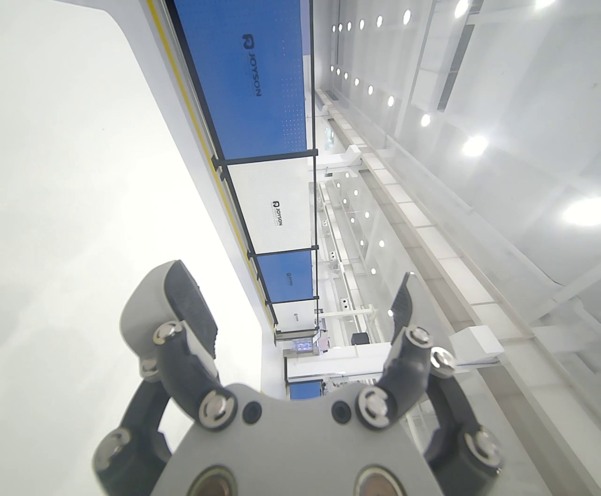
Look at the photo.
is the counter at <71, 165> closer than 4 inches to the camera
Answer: No.
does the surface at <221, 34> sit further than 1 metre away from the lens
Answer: Yes.
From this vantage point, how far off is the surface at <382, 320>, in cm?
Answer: 577 centimetres.
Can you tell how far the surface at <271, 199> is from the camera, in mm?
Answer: 2202 millimetres.
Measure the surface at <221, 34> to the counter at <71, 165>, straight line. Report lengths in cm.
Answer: 208 centimetres.
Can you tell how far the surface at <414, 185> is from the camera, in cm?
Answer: 473 centimetres.
